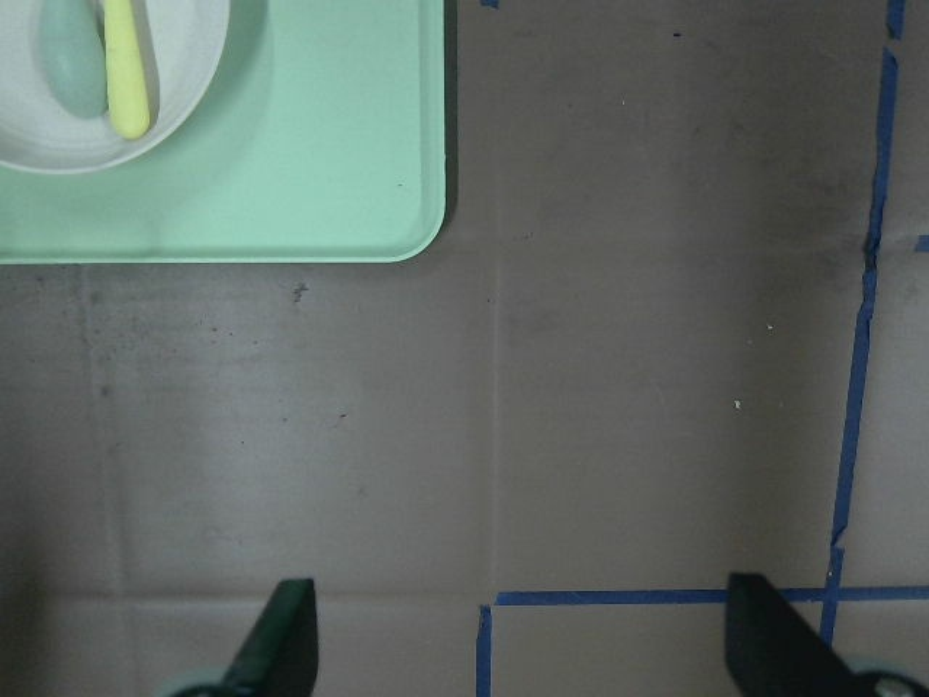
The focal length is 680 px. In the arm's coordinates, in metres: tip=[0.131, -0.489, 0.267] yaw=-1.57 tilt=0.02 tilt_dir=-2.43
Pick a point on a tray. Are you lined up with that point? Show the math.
Tray: pixel (308, 159)
Going straight down, the gripper lands at: (481, 385)
Error right in the picture ≈ -0.099 m
Error up in the picture ≈ 0.141 m
Picture right, in the arm's axes = (cos(yaw), sin(yaw)) = (cos(-1.57), sin(-1.57)) = (0.001, -1.000)
Picture up, in the arm's axes = (-sin(yaw), cos(yaw)) = (1.000, 0.001)
Move = error right × picture right + error up × picture up = -0.099 × (0.001, -1.000) + 0.141 × (1.000, 0.001) = (0.141, 0.099) m
Goal = tip + move = (0.131, -0.489) + (0.141, 0.099) = (0.272, -0.390) m
Distance to move = √(0.141² + 0.099²) = 0.172 m
Lined up (within 0.02 m)? 0.172 ≥ 0.02, so no
